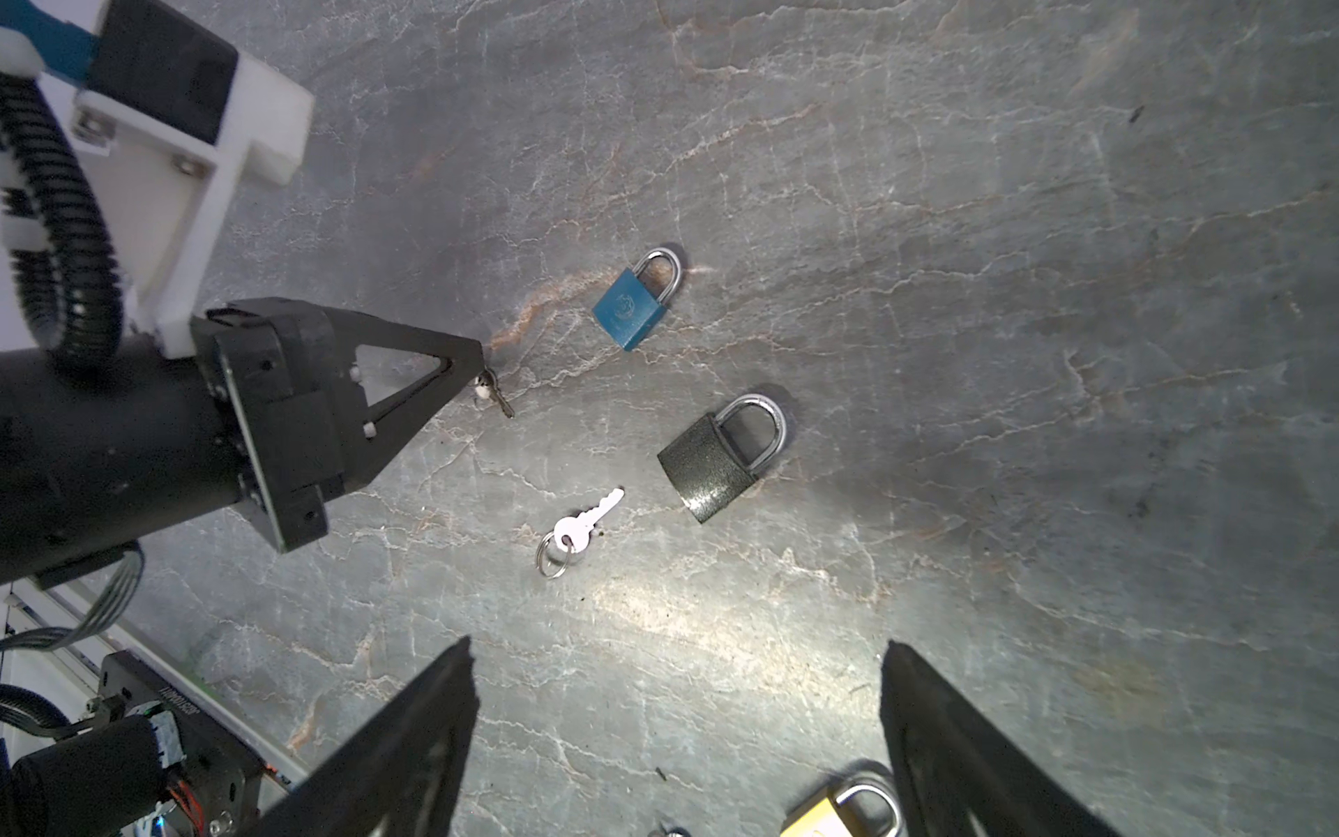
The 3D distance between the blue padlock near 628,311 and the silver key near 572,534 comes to 99 mm.
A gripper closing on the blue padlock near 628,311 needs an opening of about 26 mm.
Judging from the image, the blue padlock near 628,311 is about 43 mm long.
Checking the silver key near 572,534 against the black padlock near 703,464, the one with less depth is the black padlock.
